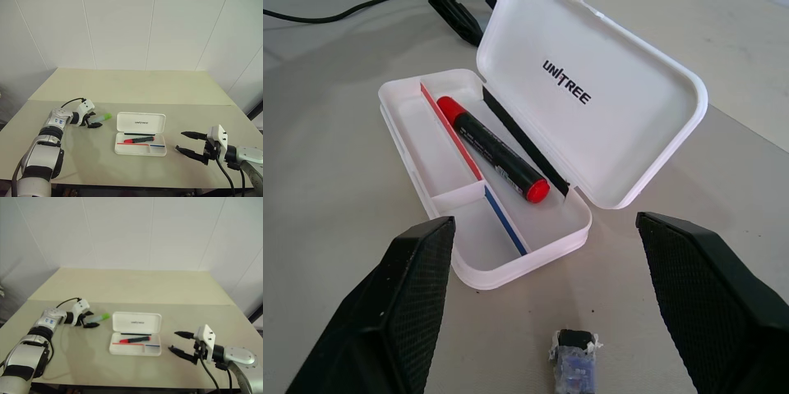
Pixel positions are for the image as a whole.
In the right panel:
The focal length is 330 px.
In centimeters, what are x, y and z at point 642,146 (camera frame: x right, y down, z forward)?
(6.8, -2.9, 18.3)

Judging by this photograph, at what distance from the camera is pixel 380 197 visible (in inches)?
8.52

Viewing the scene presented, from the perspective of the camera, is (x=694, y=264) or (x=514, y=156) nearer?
(x=694, y=264)

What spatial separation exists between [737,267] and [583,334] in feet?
0.34

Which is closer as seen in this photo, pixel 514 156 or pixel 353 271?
pixel 353 271

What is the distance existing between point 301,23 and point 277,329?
1.193 ft

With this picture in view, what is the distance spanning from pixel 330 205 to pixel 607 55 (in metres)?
0.20

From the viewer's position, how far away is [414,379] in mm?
67

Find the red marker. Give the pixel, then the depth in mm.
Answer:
[494,151], 234 mm

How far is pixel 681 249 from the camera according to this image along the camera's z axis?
3.05 inches

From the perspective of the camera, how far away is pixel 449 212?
0.21 metres

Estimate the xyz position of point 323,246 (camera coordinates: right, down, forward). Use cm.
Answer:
(-11.8, 2.9, 19.1)

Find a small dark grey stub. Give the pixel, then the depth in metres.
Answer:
(575,364), 0.145 metres

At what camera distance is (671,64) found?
6.53 inches

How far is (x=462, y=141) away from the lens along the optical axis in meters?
0.26

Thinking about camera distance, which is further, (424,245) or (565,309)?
(565,309)

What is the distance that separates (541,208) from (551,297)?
6.4 centimetres

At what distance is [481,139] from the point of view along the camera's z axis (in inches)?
9.50

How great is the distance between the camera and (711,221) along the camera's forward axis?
8.68 inches
